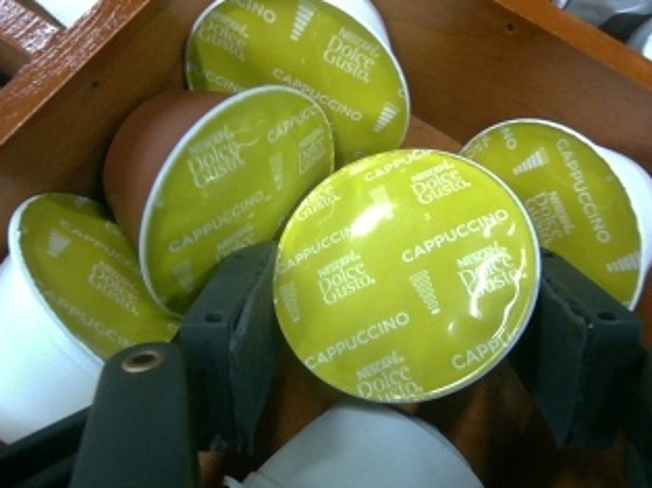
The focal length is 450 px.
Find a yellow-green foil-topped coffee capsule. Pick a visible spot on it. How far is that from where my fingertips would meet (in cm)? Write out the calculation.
Where the fingertips would meet: pixel (385, 277), depth ~ 11.4 cm
Yellow-green foil-topped coffee capsule: pixel (405, 281), depth ~ 7.5 cm
Ahead = object depth - fingertip depth = 7.5 - 11.4 = -3.9 cm
Right of the fingertips ~ 0.0 cm
Down from the fingertips ~ -0.2 cm
Straight-line distance = sqrt(ahead**2 + right**2 + down**2) = sqrt((-3.9)**2 + 0.0**2 + (-0.2)**2) = 3.9 cm
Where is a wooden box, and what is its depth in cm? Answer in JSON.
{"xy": [503, 59], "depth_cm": 10.6}
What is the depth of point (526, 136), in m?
0.097
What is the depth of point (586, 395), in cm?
6.8
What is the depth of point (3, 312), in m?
0.070
